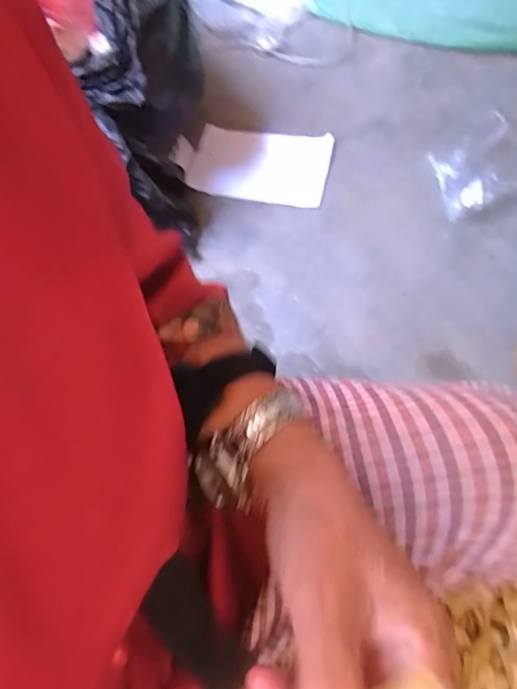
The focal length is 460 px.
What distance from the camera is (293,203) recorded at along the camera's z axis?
98.2cm

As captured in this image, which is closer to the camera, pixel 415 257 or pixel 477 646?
pixel 477 646

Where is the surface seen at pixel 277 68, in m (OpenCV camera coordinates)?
(0.055, -0.672, 1.182)

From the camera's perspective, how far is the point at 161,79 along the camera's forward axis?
2.731 feet

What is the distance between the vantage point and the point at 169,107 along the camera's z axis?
86.6 centimetres

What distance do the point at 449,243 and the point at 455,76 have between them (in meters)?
0.489

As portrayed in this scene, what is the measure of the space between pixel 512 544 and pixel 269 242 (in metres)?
0.751

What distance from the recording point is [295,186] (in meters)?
0.982

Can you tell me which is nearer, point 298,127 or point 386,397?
point 386,397

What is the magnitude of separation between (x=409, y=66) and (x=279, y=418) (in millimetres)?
1165

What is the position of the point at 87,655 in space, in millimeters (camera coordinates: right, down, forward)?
(-50, 94, 137)

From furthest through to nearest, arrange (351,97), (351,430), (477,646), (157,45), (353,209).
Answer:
(351,97)
(353,209)
(157,45)
(477,646)
(351,430)

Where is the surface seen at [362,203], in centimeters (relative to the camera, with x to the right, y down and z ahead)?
(22.6, -29.3, 98.8)

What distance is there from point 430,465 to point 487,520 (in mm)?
37

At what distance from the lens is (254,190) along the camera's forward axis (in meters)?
1.010

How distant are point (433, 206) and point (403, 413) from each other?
75.4 cm

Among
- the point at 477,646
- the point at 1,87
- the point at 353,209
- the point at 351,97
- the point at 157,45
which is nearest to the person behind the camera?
the point at 1,87

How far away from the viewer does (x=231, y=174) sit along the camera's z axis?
1.034 metres

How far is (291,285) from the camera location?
2.838 feet

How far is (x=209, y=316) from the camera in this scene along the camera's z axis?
26.8cm

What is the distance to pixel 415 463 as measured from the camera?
244 mm

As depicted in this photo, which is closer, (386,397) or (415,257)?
(386,397)

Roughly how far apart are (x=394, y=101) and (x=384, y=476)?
1.077m
